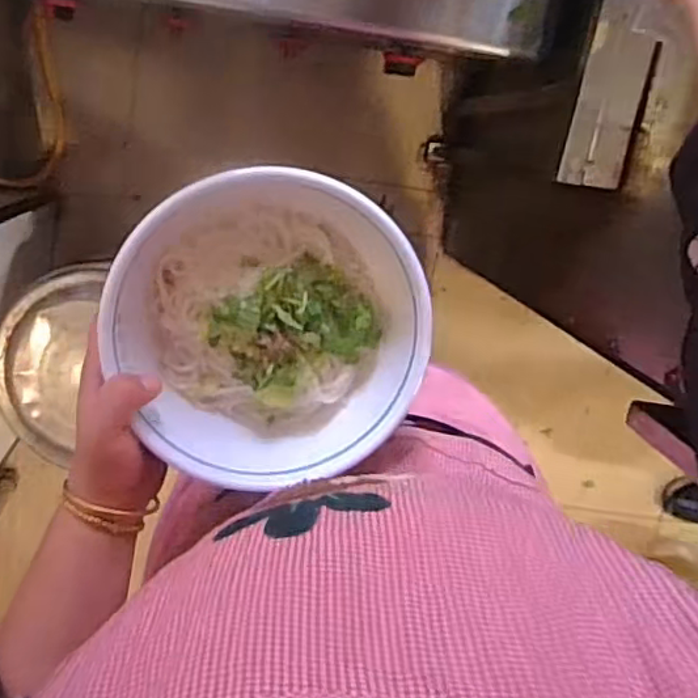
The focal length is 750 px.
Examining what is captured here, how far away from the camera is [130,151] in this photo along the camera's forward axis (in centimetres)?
123.7

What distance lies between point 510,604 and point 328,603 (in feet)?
0.221

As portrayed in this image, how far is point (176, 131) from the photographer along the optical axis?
1.245 metres

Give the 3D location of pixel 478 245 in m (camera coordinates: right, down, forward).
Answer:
(0.197, -0.163, 1.204)

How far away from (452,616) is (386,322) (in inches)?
9.19

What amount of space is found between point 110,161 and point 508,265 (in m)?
0.678

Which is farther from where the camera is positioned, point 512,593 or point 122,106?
point 122,106

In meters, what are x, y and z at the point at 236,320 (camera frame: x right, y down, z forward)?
(-0.070, -0.018, 0.448)

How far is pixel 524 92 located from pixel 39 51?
766 mm

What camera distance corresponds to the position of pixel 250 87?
1.220m

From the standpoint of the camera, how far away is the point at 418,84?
126.3cm

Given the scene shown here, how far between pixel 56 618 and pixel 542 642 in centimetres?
28.1

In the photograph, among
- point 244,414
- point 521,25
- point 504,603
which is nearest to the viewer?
point 504,603

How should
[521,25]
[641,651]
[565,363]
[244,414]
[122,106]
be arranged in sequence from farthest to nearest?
[565,363]
[122,106]
[521,25]
[244,414]
[641,651]

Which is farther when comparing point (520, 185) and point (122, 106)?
point (122, 106)

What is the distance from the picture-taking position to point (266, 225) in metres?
0.457

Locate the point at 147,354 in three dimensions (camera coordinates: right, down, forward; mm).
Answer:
(-126, 3, 450)

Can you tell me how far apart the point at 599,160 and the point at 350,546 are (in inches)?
24.62

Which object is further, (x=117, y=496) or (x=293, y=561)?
(x=117, y=496)

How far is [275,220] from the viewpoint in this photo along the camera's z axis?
46.0 centimetres

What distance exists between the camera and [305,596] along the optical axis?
11.59 inches

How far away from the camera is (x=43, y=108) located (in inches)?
46.82

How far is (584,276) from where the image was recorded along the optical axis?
88.1cm
